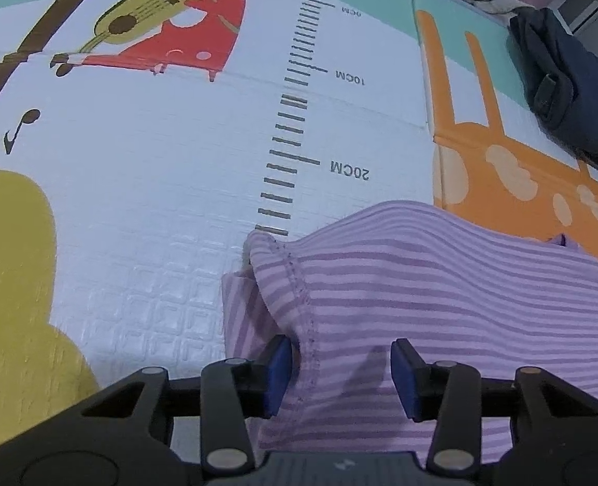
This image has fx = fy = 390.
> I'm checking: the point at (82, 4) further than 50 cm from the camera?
No.
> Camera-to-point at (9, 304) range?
About 17.2 cm.
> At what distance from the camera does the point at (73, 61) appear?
About 23.9 cm.
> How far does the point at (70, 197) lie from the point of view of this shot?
About 20.3 cm.
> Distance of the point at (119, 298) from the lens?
About 19.1 cm.
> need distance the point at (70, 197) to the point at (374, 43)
About 30.1 cm.
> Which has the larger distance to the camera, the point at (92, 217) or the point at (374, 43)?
The point at (374, 43).
